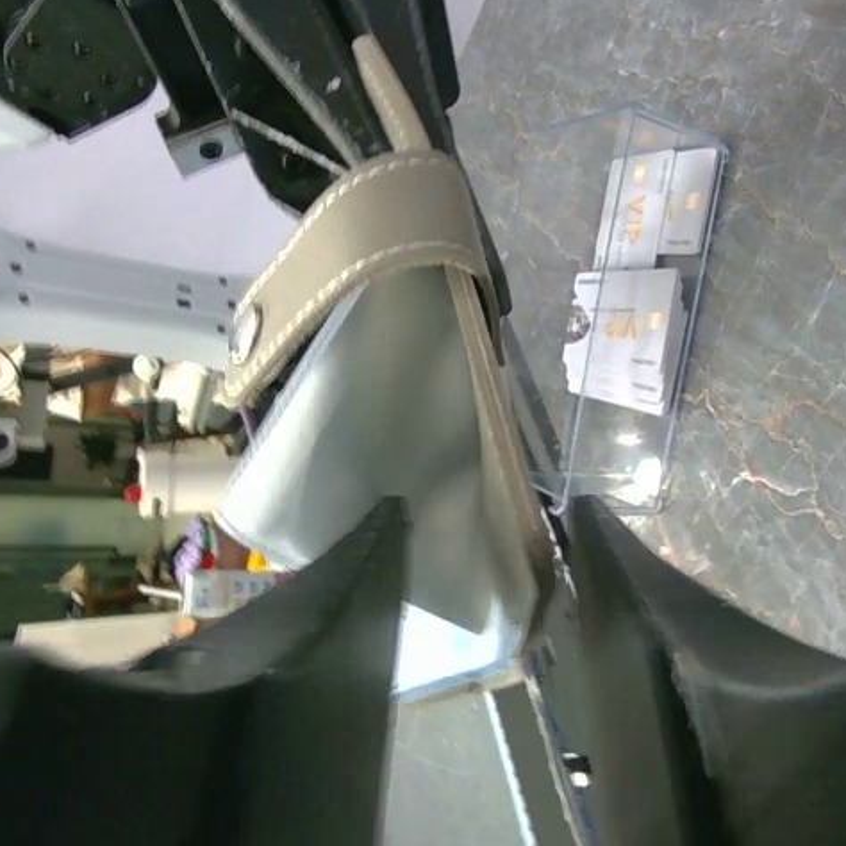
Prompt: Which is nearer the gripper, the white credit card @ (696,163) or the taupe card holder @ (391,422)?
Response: the taupe card holder

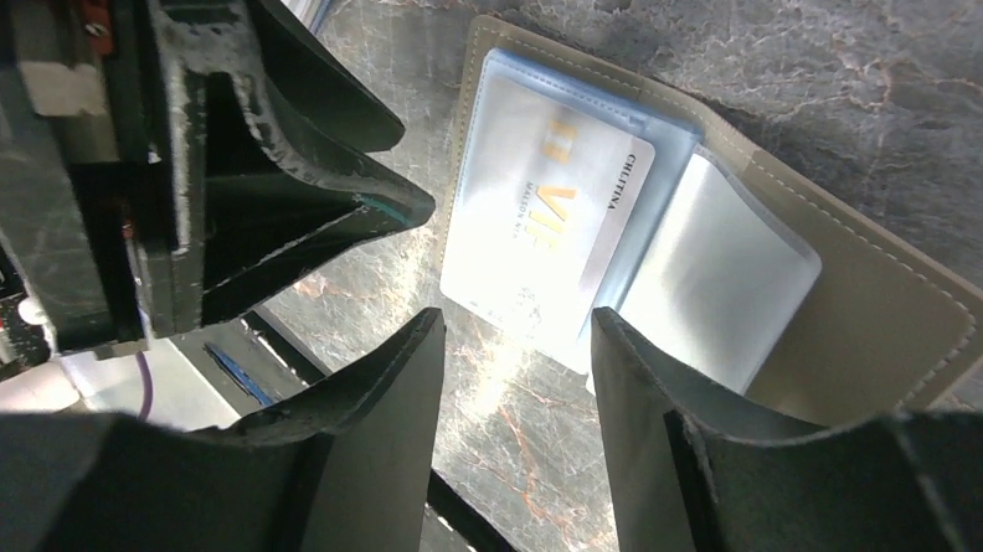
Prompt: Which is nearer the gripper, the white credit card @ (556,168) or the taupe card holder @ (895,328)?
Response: the white credit card

